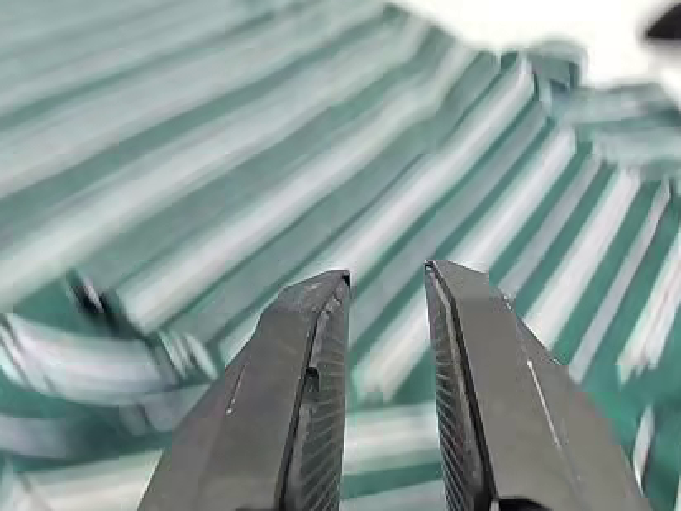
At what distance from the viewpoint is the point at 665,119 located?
318 mm

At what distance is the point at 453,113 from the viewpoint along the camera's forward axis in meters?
0.290

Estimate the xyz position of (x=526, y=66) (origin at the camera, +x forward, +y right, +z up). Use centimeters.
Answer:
(32.5, 12.1, 12.3)

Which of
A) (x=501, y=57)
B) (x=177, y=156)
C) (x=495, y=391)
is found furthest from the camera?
(x=501, y=57)

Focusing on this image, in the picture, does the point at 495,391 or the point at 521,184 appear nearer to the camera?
the point at 495,391

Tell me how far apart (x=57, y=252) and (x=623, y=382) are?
0.778 feet

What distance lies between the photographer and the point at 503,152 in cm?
27.9

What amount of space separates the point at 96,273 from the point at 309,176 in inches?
4.14

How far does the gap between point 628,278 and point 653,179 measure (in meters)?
0.080

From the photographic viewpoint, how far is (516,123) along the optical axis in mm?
293

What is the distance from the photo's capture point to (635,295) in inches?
9.27

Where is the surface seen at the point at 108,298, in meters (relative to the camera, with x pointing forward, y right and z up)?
(0.192, -0.089, -0.016)

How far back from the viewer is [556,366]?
6.4 cm

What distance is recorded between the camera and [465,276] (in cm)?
8.2

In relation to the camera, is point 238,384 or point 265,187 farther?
point 265,187

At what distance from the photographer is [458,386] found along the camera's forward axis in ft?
0.208

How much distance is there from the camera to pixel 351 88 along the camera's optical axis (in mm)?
287

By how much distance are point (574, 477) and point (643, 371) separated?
0.629ft

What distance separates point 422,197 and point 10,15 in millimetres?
237

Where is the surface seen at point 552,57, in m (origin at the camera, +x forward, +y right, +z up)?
(0.336, 0.143, 0.133)

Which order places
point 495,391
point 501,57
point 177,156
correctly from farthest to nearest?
point 501,57 → point 177,156 → point 495,391

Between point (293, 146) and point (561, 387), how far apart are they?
214 millimetres

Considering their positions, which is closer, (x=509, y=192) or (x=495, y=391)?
(x=495, y=391)
